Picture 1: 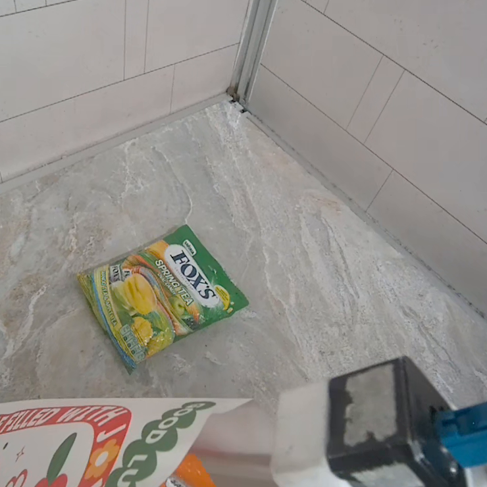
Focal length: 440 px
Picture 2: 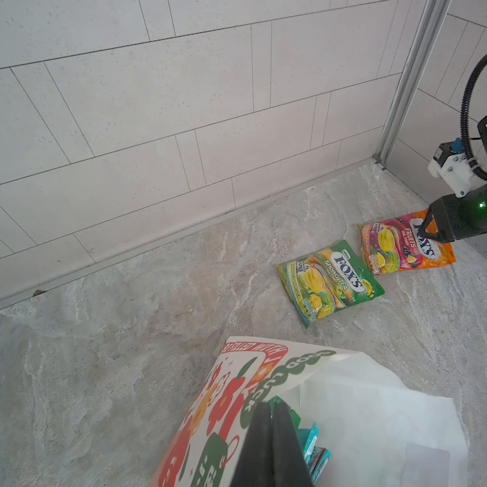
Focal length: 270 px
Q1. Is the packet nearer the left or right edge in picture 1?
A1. left

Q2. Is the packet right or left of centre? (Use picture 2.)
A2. right

